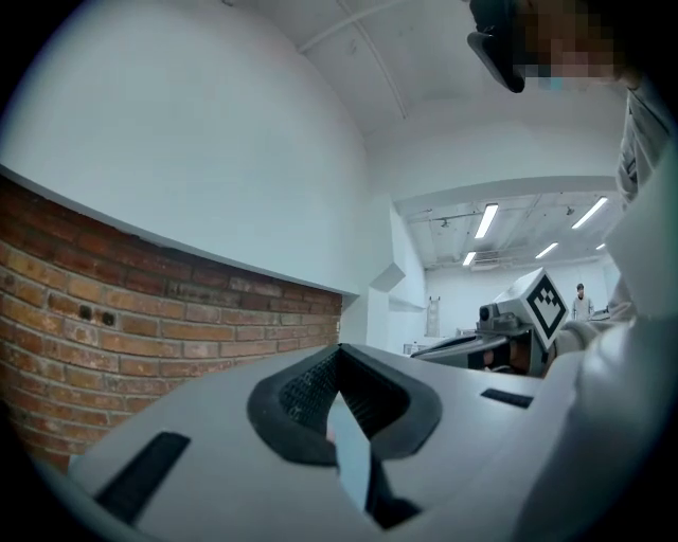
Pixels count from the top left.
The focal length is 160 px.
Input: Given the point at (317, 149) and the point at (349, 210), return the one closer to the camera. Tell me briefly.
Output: I'd say the point at (317, 149).
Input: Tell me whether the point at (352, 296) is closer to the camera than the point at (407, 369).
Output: No.
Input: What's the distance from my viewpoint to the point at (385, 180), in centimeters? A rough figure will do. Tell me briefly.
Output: It's about 123 centimetres away.
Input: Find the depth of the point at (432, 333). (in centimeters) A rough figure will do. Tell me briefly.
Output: Somewhere near 539 centimetres.
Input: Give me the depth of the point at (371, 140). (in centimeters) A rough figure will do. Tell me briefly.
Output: It's 143 centimetres away.
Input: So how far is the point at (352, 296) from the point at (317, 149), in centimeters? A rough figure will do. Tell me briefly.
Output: Around 89 centimetres.
